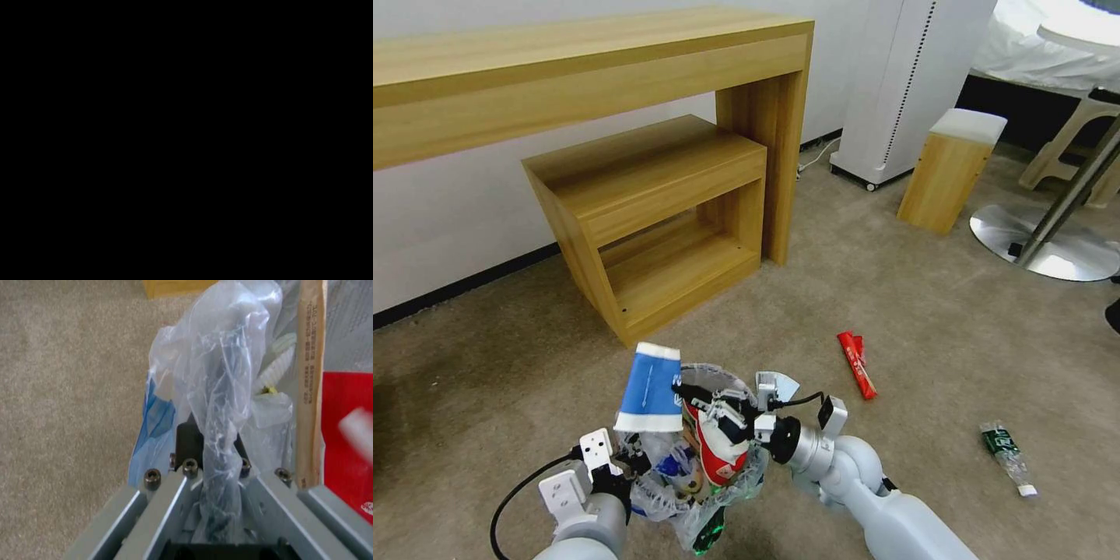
Range to the point at (95, 446)?
=> 0.397 m
Under 0.17 m from the camera, the point at (4, 492)? Yes or no?
=> no
How far off is the point at (7, 440) from whoever took this picture?
=> 0.358 m
In this picture, how far from the camera is the point at (104, 393)?
=> 0.439 m
Now find how far the point at (4, 492) is from the point at (38, 293).
=> 0.372 m
Let me know whether the point at (76, 392) is farther from the camera than 0.67 m. Yes or no?
=> no
Tell me: the point at (38, 293) or the point at (89, 464), which is nearer the camera?
=> the point at (89, 464)
